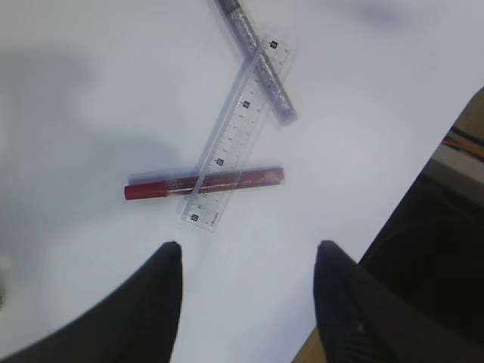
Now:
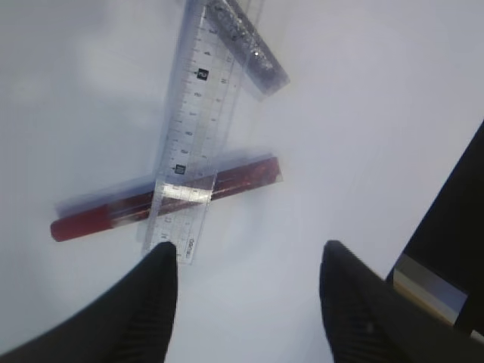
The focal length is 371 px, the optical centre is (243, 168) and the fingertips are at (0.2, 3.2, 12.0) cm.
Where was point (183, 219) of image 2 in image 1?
[214, 198]
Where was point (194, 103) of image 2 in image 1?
[238, 121]
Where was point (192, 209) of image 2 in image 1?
[222, 191]
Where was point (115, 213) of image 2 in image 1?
[169, 186]
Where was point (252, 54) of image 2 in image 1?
[277, 98]
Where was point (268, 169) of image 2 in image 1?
[276, 174]
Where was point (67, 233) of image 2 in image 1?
[134, 195]
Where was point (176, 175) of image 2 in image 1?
[216, 165]
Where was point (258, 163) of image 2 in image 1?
[270, 169]
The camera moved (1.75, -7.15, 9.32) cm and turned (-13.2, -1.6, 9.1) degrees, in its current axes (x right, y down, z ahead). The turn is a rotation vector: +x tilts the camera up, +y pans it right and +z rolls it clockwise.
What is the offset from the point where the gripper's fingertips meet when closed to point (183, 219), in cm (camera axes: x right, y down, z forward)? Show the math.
Match in image 1: (214, 198)
Lens distortion: small
With the camera's turn undone = (214, 198) rotated by (13.2, 1.6, -9.1) degrees = (223, 116)
Parallax in y = 116 - 219 = -103 px
Pixels from centre = 116 - 168 = -52 px
Depth = (focal length × move down - pixels from centre × move ahead) / parallax = (371 × (-7.15) - (-52) × 9.32) / (-103) = (-2652.65 - (-484.64)) / (-103) = -2168.01 / (-103) = 21.0 cm
Right of the camera = (x - centre x) × depth / focal length = (183 - 243) × 21.0 / 371 = -3.4 cm
Down from the camera = (y - centre y) × depth / focal length = (219 - 168) × 21.0 / 371 = 2.9 cm
From the fingertips = (right, down, depth) - fingertips = (-3.4, 2.9, 21.0) - (0.2, 3.2, 12.0) = (-3.6, -0.3, 9.0) cm
Between the fingers? no
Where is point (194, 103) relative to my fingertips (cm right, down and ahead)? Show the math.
Match in image 1: (238, 121)
Lens distortion: small
With the camera's turn undone = (238, 121) rotated by (13.2, 1.6, -9.1) degrees = (234, 31)
Parallax in y = 31 - 103 = -72 px
Pixels from centre = 31 - 168 = -137 px
Depth = (focal length × move down - pixels from centre × move ahead) / parallax = (371 × (-7.15) - (-137) × 9.32) / (-72) = (-2652.65 - (-1276.84)) / (-72) = -1375.81 / (-72) = 19.1 cm
Right of the camera = (x - centre x) × depth / focal length = (194 - 243) × 19.1 / 371 = -2.5 cm
Down from the camera = (y - centre y) × depth / focal length = (103 - 168) × 19.1 / 371 = -3.3 cm
From the fingertips = (right, down, depth) - fingertips = (-2.5, -3.3, 19.1) - (0.2, 3.2, 12.0) = (-2.7, -6.5, 7.1) cm
Between the fingers? no
